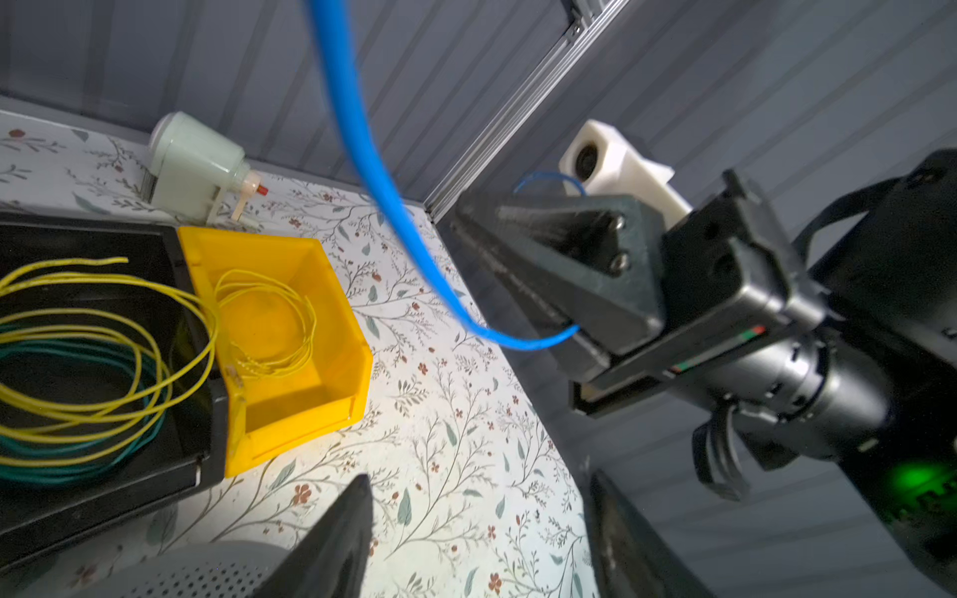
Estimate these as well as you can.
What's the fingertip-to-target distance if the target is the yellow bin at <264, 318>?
341 millimetres
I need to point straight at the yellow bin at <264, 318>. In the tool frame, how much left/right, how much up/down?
220 millimetres left, then 86 millimetres down
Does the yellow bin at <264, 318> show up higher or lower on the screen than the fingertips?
higher
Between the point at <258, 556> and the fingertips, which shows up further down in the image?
the point at <258, 556>
